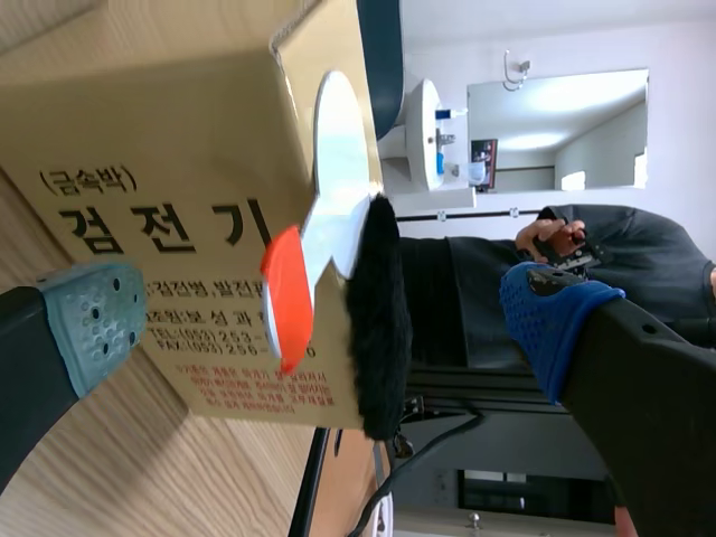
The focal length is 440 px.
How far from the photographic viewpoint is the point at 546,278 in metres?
0.097

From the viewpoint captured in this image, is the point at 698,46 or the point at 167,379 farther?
the point at 698,46

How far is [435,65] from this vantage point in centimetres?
232.4

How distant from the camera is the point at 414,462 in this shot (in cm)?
72.9

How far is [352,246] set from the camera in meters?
0.152

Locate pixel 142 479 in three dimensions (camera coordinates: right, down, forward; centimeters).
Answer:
(-10.1, 9.7, 19.7)

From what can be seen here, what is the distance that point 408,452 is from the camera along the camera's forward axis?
876 mm

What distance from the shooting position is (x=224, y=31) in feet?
0.353

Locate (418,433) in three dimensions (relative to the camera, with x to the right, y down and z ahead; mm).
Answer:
(106, 330, 859)

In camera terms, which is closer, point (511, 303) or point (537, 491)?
point (511, 303)

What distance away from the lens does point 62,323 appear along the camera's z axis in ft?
0.265

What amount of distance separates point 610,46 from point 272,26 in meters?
2.563

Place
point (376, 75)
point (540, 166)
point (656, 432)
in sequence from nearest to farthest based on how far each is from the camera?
point (656, 432) < point (376, 75) < point (540, 166)

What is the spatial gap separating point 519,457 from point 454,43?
8.670ft

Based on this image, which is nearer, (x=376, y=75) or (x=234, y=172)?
(x=234, y=172)

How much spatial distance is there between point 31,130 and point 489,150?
2593 mm

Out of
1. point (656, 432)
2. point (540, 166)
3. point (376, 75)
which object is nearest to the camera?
point (656, 432)

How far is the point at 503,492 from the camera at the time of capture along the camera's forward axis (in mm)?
3330

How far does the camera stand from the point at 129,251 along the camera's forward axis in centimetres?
14.7

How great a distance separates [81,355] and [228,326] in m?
0.082

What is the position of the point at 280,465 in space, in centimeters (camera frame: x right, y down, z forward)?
(-6.7, 15.8, 34.4)

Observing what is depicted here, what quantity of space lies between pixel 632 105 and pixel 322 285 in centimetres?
265.3

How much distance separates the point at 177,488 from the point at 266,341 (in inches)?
4.46
